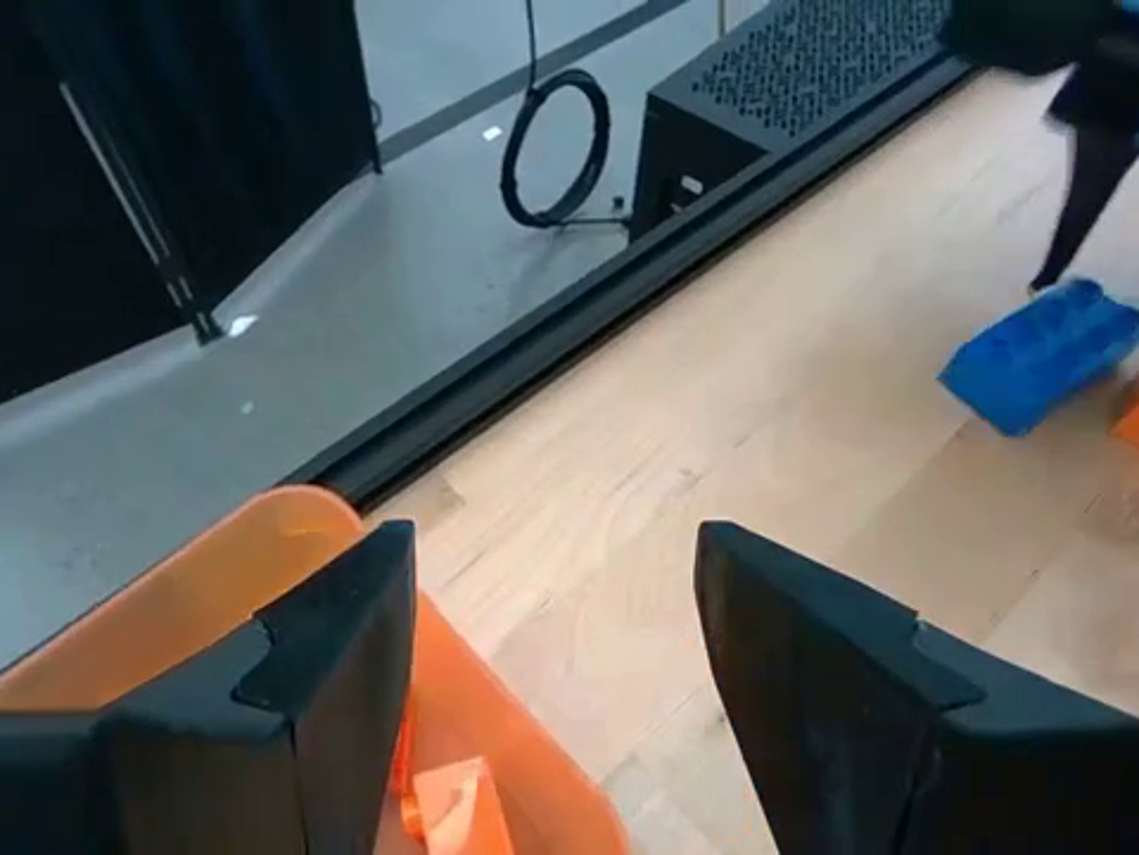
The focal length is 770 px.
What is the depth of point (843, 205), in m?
0.336
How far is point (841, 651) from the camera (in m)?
0.069
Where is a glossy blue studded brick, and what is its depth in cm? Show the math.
Location: (1064, 340)
Edge pixels: (972, 406), (1112, 300)
Apparent span = √((1112 - 972)² + (406 - 300)²) = 176 px
True span ≈ 6.1 cm
Distance = focal length × true span / apparent span = 770 × 6.1 / 176 = 26.7 cm
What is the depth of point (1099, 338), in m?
0.264
